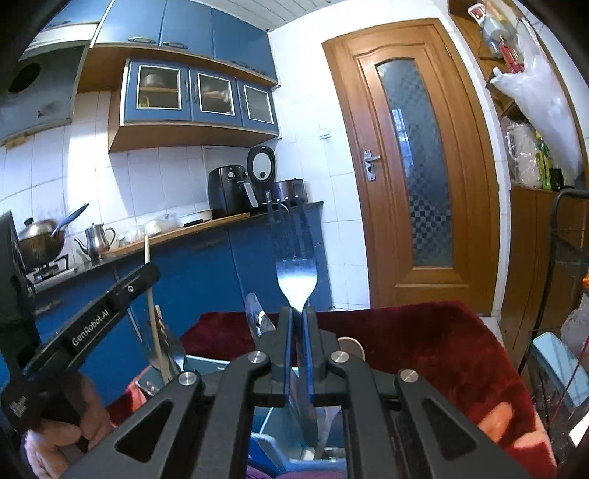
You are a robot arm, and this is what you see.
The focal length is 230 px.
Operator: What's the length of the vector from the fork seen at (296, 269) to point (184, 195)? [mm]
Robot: 1310 millimetres.
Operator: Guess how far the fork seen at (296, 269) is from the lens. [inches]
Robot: 5.4 inches.
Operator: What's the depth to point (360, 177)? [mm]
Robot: 1254 millimetres.
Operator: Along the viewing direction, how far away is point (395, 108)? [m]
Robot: 1.002 metres.
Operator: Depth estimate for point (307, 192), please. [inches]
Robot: 59.4 inches.
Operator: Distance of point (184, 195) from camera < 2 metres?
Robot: Yes.
